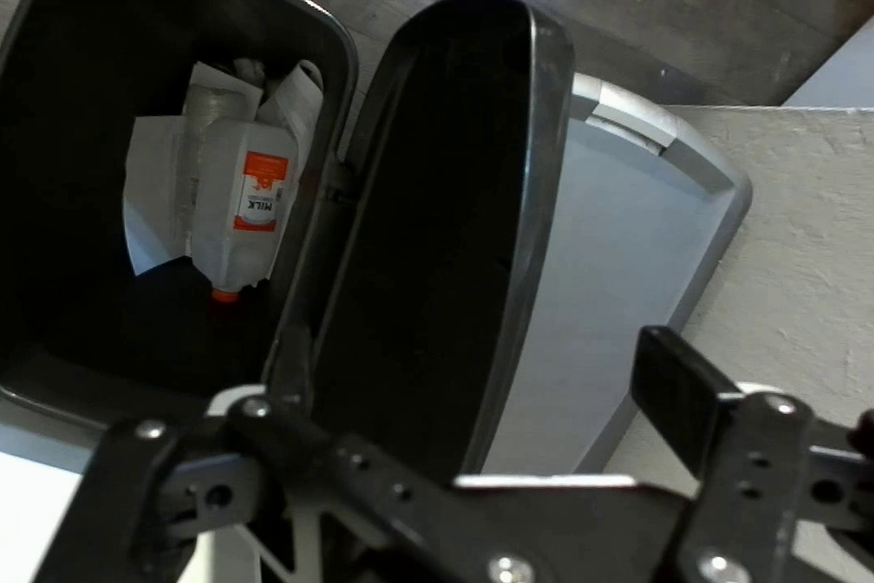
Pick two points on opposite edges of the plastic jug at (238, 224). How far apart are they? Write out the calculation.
Actual size ≈ 24.8 cm
Edge pixels: (227, 301), (253, 122)
Size in the image = √((253 − 227)² + (301 − 122)²) = 181 px
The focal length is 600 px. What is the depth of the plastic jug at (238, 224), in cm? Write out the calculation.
Distance = focal length × actual size ÷ size in the image = 600 × 24.8 ÷ 181 = 82.2 cm
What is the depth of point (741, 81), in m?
1.069
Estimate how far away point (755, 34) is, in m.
1.046
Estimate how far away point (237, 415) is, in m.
0.113
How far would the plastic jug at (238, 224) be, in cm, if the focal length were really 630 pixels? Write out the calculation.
Distance = focal length × actual size ÷ size in the image = 630 × 24.8 ÷ 181 = 86.3 cm
